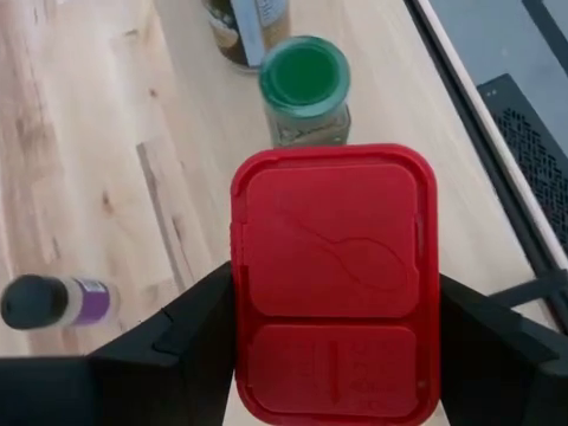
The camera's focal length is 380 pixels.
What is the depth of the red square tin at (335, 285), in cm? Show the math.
Actual size ≈ 4.7 cm
Opposite edges: (234, 287), (440, 284)
Size in pixels = √((440 − 234)² + (287 − 284)²) = 206 px
Depth = focal length × actual size ÷ size in pixels = 380 × 4.7 ÷ 206 = 8.7 cm
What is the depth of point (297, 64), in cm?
18.5
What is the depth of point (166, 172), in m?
0.45
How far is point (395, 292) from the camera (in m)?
0.08
